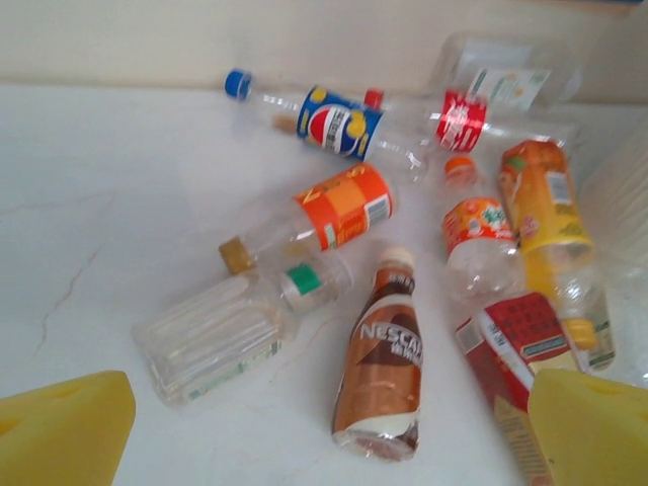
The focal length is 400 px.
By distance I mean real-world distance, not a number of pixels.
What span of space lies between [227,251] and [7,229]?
0.681 feet

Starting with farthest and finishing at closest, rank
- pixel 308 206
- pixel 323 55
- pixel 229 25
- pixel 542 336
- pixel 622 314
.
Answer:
pixel 323 55, pixel 229 25, pixel 622 314, pixel 308 206, pixel 542 336

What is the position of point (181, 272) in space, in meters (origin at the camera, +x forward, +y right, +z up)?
(0.344, -0.124, -0.026)

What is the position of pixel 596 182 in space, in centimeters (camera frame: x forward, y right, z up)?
(40.1, 27.7, 6.1)

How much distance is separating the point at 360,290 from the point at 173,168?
225 millimetres

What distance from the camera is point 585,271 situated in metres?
0.332

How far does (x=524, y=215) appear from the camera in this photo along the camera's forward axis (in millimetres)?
366

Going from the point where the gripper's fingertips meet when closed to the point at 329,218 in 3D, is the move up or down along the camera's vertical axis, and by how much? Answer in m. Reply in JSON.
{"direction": "up", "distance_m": 0.055}

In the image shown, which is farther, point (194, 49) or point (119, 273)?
point (194, 49)

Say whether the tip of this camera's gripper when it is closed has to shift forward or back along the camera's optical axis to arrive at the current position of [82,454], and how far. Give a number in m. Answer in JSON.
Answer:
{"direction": "back", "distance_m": 0.017}

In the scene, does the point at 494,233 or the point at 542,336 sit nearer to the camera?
the point at 542,336

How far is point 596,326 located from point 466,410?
0.426 ft

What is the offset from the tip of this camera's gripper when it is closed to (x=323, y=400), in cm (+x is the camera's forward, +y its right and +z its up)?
(20.8, -0.2, -8.5)

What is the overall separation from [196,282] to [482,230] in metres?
0.246

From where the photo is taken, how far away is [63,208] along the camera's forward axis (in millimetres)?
366

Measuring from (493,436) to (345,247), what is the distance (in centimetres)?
19.5

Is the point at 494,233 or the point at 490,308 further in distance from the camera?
the point at 494,233

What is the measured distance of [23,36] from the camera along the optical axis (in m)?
0.405

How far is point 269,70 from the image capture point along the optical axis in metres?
0.462

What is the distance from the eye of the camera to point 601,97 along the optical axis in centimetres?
53.6

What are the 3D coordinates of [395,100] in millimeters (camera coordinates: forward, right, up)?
(481, 86, 171)

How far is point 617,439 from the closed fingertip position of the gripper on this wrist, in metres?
0.055

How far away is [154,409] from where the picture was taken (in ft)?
0.936

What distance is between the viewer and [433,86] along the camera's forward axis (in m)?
0.486

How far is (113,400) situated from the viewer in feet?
0.285

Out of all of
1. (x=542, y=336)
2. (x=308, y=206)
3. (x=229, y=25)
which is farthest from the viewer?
(x=229, y=25)

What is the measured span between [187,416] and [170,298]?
9.6 centimetres
